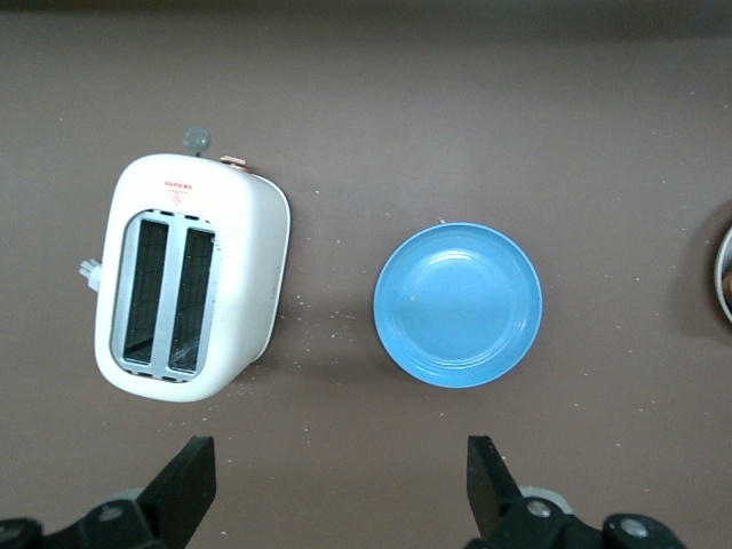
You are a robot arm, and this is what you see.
Query: depth from camera for the toaster
(in centimetres) Return JSON.
Result: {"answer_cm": 40.2}
Query: depth from camera for the blue plate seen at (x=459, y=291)
(in centimetres) Return JSON.
Result: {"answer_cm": 53.8}
Query: Find the left/right offset of the blue plate relative to the tips of the gripper. (in centimetres) Return JSON. Use signs: + is right.
Result: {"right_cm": 11.8}
Query: Figure out whether the toaster lies left or right of the hand. Return JSON.
Result: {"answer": "left"}
